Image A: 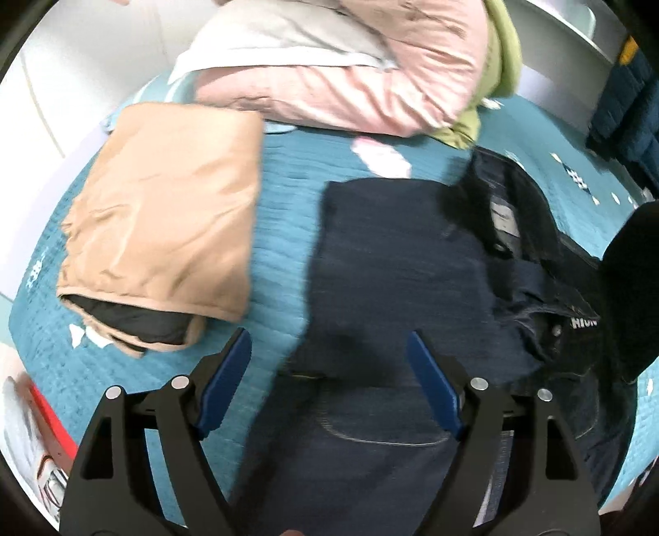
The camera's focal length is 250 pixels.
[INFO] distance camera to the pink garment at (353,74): 26.6 centimetres
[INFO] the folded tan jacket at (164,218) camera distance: 18.5 centimetres
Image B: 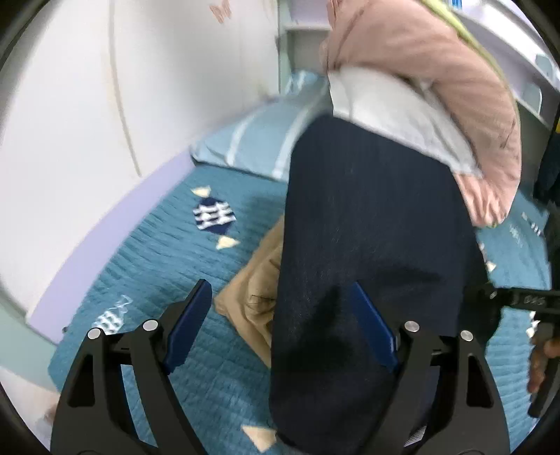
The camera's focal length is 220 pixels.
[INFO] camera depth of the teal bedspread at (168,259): 28.2 centimetres
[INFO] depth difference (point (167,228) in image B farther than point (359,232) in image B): 15.9 centimetres
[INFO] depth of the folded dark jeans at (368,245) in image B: 15.7 centimetres
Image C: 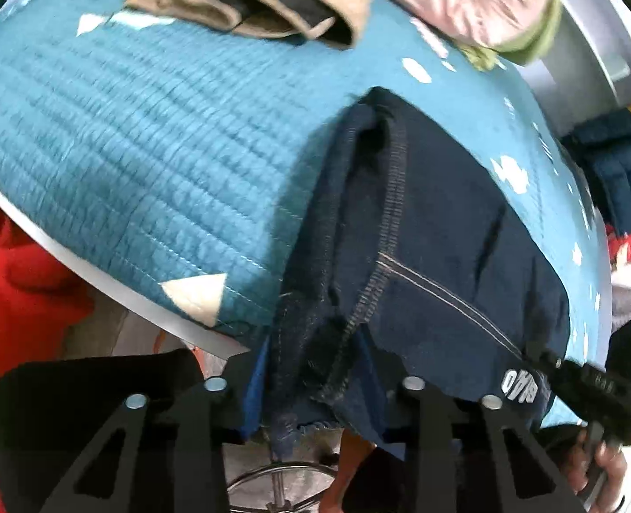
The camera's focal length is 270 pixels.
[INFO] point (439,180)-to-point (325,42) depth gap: 3.8 centimetres
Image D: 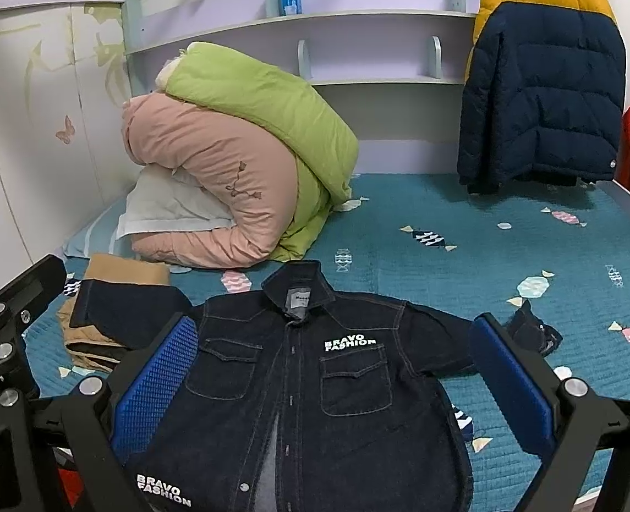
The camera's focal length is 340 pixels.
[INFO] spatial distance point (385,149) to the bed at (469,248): 58.4 centimetres
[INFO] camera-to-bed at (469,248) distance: 82.5 centimetres
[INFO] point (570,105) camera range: 70.9 centimetres
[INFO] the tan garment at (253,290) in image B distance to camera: 18.4 centimetres
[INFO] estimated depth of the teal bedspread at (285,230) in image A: 26.2 centimetres
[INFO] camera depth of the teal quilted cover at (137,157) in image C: 12.9 centimetres
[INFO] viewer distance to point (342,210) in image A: 26.3 centimetres
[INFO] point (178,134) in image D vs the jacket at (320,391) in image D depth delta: 20.2 centimetres
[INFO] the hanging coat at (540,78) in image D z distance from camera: 70.1 centimetres
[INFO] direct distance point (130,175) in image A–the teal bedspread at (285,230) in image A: 18.3 centimetres
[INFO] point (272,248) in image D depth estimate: 80.1 centimetres
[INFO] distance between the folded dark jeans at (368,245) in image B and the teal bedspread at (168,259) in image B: 26.6 centimetres
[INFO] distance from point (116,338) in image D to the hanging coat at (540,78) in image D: 121.9 centimetres
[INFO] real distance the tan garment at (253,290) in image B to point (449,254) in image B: 18.8 centimetres
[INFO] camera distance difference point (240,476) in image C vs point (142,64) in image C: 19.4 centimetres
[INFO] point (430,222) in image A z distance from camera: 26.2 centimetres
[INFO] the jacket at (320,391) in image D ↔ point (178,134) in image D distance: 65.3 centimetres
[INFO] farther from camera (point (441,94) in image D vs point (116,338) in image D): point (441,94) in image D
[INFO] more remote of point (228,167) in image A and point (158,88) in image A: point (158,88) in image A
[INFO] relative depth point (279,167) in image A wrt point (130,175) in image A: 12.1 centimetres
